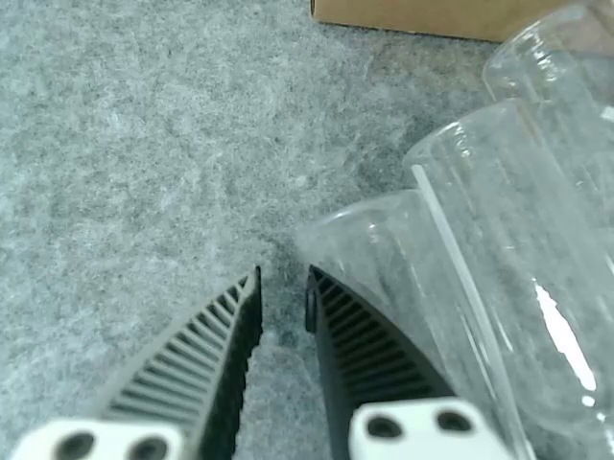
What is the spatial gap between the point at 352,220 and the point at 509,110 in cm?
8.0

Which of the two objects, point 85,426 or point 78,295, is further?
point 78,295

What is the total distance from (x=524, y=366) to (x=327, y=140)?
0.373 ft

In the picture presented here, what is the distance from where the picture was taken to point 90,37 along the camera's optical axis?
0.20m

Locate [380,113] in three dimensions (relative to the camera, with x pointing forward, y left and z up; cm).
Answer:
(18.9, -3.3, 5.2)

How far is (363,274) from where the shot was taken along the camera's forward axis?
168mm

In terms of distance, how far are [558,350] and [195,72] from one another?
0.18m

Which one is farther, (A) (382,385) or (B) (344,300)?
(B) (344,300)

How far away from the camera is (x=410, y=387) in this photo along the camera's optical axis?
0.09m

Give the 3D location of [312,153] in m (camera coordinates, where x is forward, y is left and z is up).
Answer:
(0.184, -0.003, 0.033)

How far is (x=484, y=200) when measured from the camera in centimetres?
16.9

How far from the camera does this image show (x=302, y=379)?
156mm

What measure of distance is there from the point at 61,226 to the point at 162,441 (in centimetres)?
13.1

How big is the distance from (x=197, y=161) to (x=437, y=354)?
12.3 cm

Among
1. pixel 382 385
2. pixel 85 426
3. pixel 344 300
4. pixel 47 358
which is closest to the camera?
pixel 85 426

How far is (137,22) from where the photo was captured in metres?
0.20

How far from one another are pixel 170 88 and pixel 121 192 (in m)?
0.05

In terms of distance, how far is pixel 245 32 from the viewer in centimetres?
19.5

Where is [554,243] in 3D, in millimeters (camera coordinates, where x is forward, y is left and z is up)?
(163, -93, -5)

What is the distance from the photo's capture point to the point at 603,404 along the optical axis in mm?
145

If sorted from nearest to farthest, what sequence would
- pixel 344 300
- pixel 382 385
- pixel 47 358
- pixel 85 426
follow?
pixel 85 426
pixel 382 385
pixel 344 300
pixel 47 358

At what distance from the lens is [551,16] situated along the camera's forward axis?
17.9cm

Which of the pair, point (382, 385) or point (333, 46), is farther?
point (333, 46)
